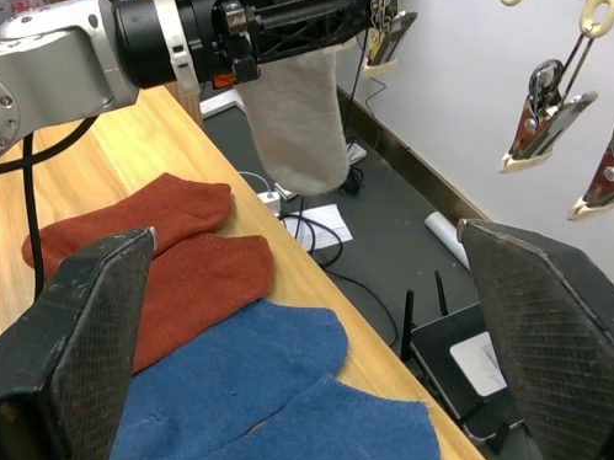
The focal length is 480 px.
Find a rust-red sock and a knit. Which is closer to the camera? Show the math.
Rust-red sock: pixel (208, 276), depth ≈ 41.5 cm
Knit: pixel (199, 399), depth ≈ 33.7 cm
Depths: 33.7 < 41.5
Closer: knit
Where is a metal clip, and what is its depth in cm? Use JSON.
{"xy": [550, 112], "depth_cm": 22.6}
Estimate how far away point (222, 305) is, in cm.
39.4
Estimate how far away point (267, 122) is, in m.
0.369
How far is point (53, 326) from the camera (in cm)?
6.5
